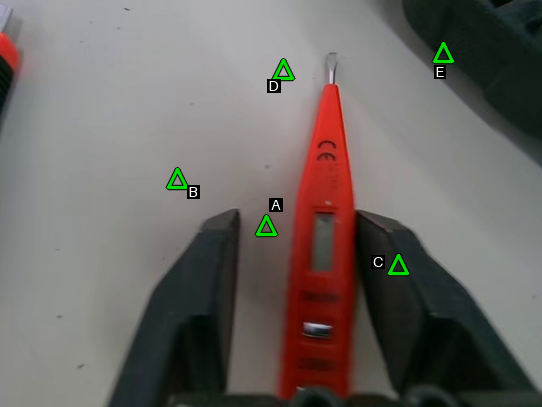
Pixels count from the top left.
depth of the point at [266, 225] 0.102 metres
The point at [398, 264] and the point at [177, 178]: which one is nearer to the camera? The point at [398, 264]
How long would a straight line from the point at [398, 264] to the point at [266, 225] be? 0.042 metres
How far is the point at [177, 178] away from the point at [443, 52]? 0.102 metres
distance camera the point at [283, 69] 0.119 metres
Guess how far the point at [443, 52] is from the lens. 0.117 metres
